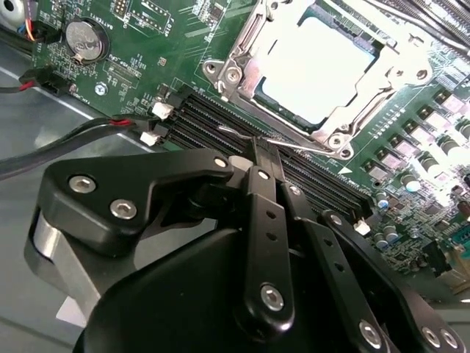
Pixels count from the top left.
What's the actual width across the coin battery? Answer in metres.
0.023
